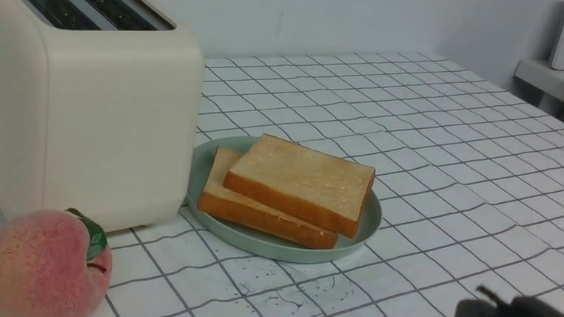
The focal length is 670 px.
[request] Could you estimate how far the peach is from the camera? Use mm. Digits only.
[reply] 374
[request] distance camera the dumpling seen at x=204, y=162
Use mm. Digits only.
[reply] no dumpling in view
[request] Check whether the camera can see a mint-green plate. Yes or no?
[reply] yes
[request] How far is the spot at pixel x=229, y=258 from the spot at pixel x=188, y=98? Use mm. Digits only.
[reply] 147
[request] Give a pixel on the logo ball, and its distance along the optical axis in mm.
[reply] not visible
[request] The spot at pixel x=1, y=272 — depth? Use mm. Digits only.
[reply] 365
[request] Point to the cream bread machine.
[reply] x=74, y=102
